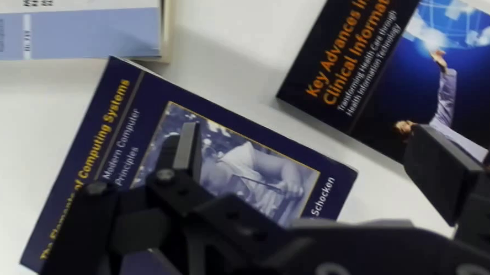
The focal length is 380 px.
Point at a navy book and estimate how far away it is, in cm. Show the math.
Pixel: (410, 61)
Opposite edges: (395, 159), (474, 7)
Apparent size = sqrt((474 - 395)^2 + (159 - 7)^2) = 171 px
Actual size: about 15.1 cm
Depth = focal length * actual size / apparent size = 380 * 15.1 / 171 = 33.6 cm
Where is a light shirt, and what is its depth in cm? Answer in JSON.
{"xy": [445, 106], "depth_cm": 33.5}
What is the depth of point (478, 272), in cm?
7.0
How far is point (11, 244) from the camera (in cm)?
39.1
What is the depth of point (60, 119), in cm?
38.5
